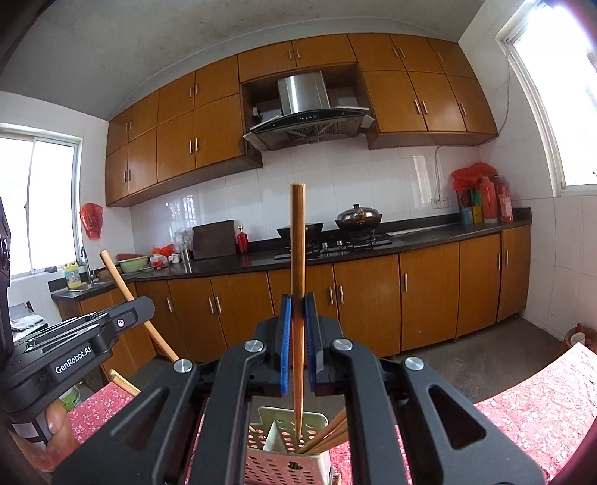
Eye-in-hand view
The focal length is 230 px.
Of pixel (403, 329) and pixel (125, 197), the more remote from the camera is pixel (125, 197).
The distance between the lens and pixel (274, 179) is 1.78 m.
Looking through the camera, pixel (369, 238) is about 1.42 m away.
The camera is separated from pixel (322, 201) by 1.74 m.
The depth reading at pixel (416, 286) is 1.17 m.
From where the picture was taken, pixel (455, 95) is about 1.16 m away.
